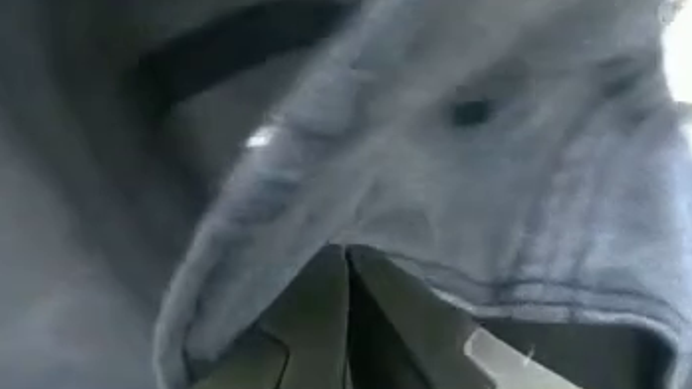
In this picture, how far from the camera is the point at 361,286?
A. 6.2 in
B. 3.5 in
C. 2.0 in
B. 3.5 in
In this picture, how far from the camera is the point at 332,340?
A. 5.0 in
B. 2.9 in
B. 2.9 in
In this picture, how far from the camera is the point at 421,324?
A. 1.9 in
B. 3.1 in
B. 3.1 in
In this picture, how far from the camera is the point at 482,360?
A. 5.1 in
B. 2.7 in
B. 2.7 in
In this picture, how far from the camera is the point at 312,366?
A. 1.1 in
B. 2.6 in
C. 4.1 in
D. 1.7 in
B. 2.6 in
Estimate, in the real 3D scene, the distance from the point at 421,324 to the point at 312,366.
0.7 in
